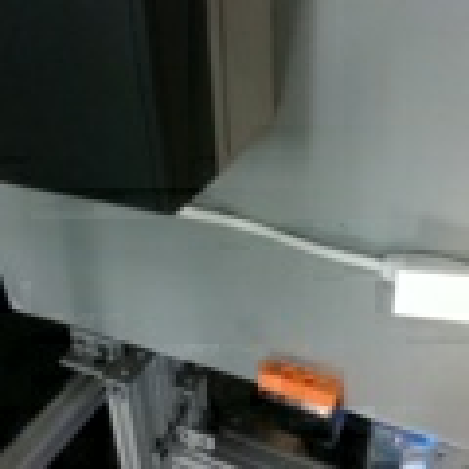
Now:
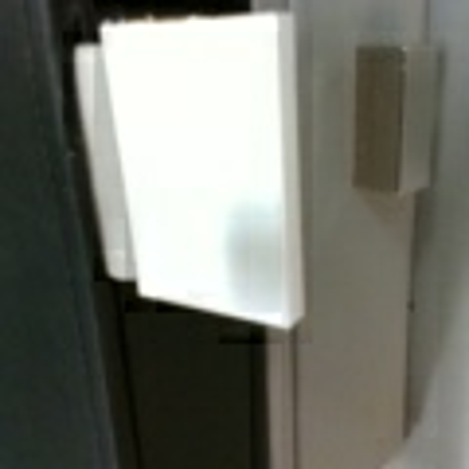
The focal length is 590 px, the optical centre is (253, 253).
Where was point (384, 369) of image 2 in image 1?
[263, 56]
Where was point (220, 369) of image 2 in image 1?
[190, 16]
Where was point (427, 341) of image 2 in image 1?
[284, 41]
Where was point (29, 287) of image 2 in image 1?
out of view
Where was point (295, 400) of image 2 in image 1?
[223, 57]
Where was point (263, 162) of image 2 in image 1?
out of view
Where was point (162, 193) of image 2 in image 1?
out of view
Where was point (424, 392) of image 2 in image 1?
[284, 81]
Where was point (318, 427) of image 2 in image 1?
[235, 84]
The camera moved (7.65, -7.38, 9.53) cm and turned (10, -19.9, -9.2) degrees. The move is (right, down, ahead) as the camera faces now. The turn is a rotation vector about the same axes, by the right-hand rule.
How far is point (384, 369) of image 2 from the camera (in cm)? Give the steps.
Match in image 1: (263, 56)
Lens distortion: small
Corrected for the turn = (263, 56) rotated by (-10, 19.9, 9.2) degrees = (498, 176)
Shift in y = 176 − 369 = -193 px
Pixels from centre = 176 − 253 = -77 px
Depth = (focal length × move down − pixels from centre × move ahead) ÷ shift = (590 × (-7.38) − (-77) × 9.53) ÷ (-193) = (-4354.2 − (-733.81)) ÷ (-193) = -3620.39 ÷ (-193) = 18.8 cm
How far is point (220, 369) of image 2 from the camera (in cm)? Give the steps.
Match in image 1: (190, 16)
Lens distortion: small
Corrected for the turn = (190, 16) rotated by (-10, 19.9, 9.2) degrees = (426, 133)
Shift in y = 133 − 369 = -236 px
Pixels from centre = 133 − 253 = -120 px
Depth = (focal length × move down − pixels from centre × move ahead) ÷ shift = (590 × (-7.38) − (-120) × 9.53) ÷ (-236) = (-4354.2 − (-1143.6)) ÷ (-236) = -3210.6 ÷ (-236) = 13.6 cm
